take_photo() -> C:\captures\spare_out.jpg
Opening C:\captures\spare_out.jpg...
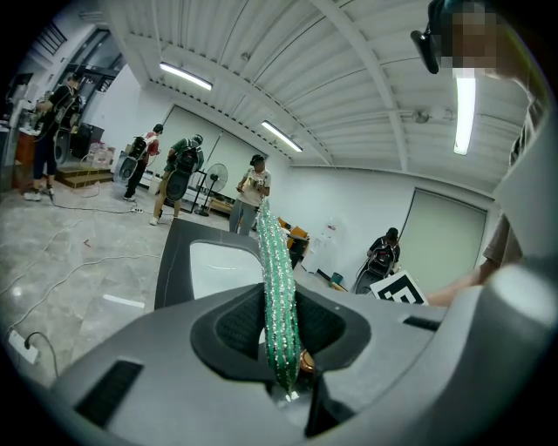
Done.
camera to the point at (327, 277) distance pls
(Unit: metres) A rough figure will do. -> 2.7 m
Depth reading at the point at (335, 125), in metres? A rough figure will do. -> 2.1 m
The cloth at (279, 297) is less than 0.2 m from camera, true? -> yes
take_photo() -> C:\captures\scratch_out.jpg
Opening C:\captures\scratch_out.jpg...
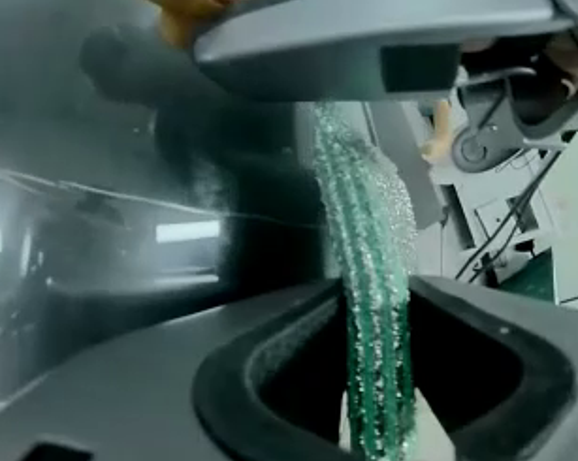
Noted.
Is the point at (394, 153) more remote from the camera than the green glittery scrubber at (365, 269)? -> yes
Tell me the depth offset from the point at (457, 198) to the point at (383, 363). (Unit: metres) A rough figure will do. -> -1.9 m
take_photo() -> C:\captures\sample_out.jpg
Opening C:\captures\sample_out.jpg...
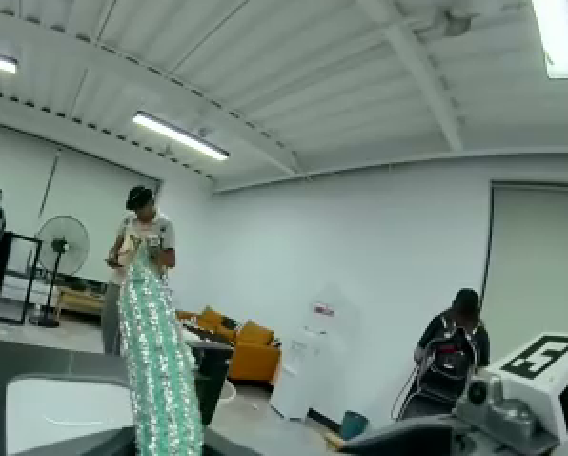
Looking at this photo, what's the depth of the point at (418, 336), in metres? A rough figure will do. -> 2.6 m
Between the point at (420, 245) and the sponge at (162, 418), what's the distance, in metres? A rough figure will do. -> 3.1 m
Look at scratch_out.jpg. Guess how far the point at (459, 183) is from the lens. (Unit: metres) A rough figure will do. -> 1.9 m
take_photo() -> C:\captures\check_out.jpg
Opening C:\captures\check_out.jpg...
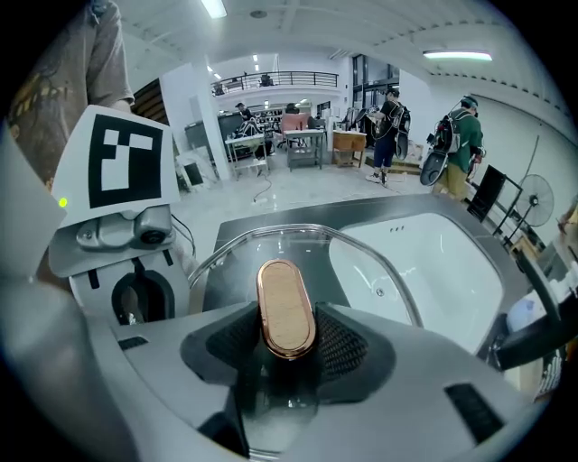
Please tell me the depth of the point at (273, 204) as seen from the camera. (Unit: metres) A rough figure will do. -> 1.9 m
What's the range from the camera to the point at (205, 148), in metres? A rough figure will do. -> 2.0 m
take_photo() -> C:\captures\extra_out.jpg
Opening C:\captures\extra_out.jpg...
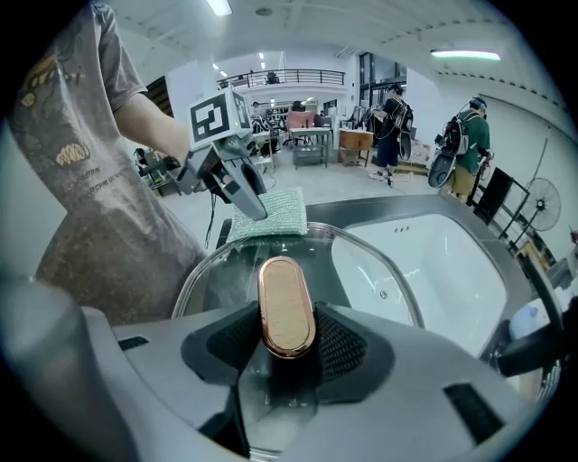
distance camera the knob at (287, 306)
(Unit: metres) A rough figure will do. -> 0.1 m
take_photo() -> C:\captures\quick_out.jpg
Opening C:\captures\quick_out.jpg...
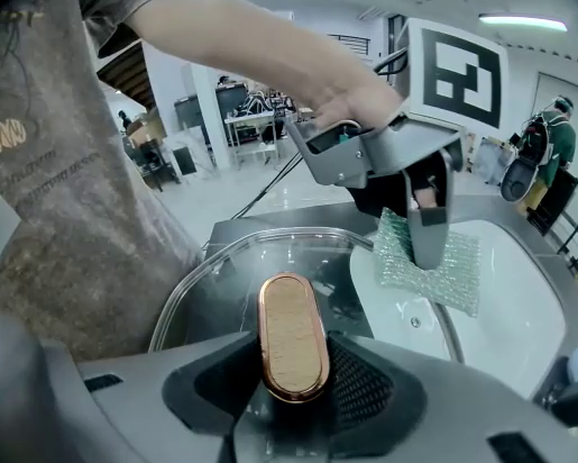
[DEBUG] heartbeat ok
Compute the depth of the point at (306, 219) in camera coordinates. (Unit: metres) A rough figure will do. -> 0.3 m
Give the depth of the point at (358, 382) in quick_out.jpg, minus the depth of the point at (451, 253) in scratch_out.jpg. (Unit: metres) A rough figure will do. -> -1.9 m
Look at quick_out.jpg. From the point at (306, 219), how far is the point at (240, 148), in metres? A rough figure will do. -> 2.9 m
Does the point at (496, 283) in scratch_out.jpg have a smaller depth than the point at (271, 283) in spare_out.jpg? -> no
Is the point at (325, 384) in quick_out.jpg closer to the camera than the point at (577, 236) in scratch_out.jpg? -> yes
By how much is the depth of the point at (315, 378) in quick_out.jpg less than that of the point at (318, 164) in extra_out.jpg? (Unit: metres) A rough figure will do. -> 2.7 m
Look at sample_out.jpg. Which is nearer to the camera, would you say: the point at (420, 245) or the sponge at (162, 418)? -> the sponge at (162, 418)
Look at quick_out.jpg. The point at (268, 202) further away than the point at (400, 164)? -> yes
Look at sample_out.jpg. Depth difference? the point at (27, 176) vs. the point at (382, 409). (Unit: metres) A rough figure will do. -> 0.6 m
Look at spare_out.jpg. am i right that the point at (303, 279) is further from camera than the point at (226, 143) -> no
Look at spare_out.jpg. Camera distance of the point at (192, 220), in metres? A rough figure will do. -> 2.5 m
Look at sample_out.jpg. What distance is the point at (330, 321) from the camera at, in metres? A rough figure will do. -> 2.9 m
